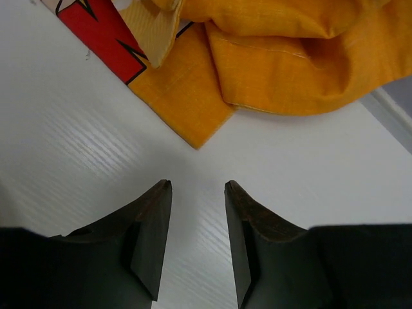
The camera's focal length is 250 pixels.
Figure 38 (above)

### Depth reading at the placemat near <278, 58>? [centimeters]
Depth: 18.4 cm.

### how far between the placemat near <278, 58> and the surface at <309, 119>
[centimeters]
I'd say 6.6 cm.

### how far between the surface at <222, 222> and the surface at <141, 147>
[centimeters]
8.4 cm

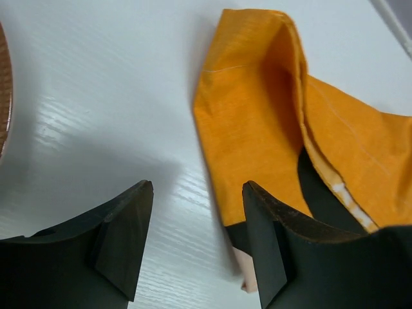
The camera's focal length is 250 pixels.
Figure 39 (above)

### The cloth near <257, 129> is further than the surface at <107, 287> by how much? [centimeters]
14.2 cm farther.

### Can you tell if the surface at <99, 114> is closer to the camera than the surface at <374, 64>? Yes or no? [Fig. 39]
yes

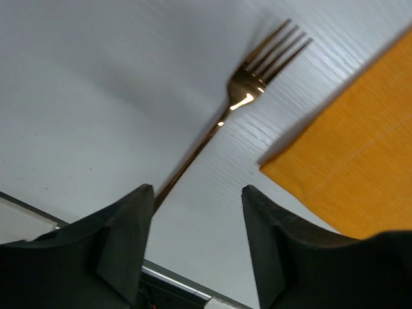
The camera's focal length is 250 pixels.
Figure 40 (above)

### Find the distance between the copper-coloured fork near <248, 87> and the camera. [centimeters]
About 17.2 cm.

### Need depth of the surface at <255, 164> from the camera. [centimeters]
Looks like 20.7 cm.

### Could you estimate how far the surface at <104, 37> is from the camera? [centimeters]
I'd say 15.9 cm.

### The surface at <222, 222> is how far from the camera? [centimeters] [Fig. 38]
Depth: 19.4 cm.

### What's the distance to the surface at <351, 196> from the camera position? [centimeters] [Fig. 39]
27.1 cm.

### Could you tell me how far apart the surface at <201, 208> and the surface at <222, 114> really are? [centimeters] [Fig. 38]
Approximately 7.5 cm.

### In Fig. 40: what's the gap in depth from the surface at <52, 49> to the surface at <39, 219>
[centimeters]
It's 8.6 cm deeper.

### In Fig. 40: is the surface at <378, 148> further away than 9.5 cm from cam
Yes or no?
yes

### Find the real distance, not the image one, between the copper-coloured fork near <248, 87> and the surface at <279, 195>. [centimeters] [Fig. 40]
Best guess: 10.3 cm.

